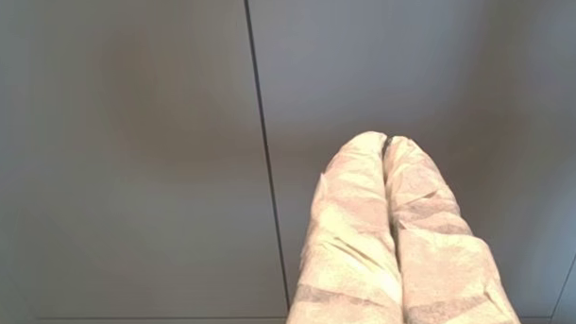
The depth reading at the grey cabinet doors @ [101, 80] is 29.0 in.
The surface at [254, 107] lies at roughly 29.8 in from the camera.
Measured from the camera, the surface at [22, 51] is 28.0 in away.
